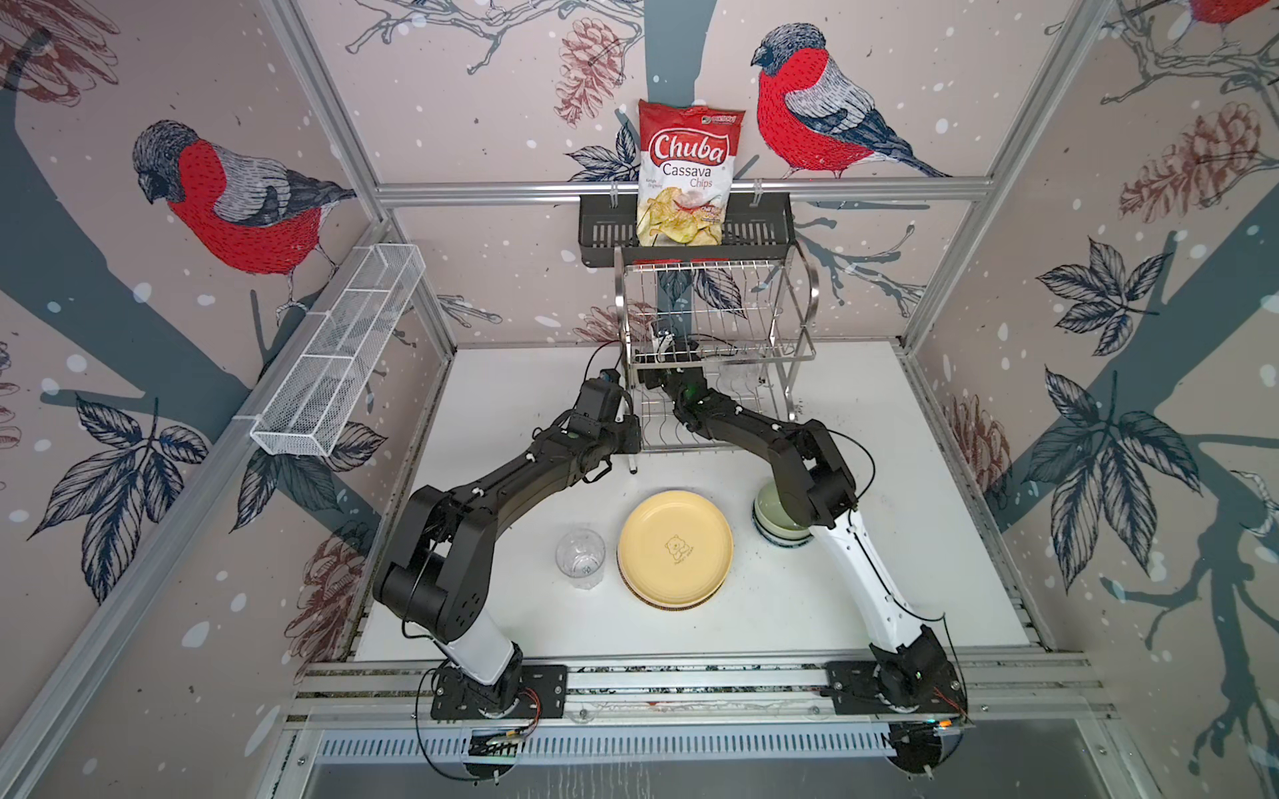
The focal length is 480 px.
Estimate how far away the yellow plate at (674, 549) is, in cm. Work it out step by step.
Endpoints: (615, 549), (734, 549)
Physical size ~ 20.8 cm
Apparent size = 734 - 615 = 119 px
Depth = focal length * physical size / apparent size = 480 * 20.8 / 119 = 83.9 cm
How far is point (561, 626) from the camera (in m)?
0.82
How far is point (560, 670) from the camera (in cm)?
76.3
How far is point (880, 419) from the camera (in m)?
1.08
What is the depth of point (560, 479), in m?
0.62
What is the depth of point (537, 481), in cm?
57.2
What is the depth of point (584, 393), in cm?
71.7
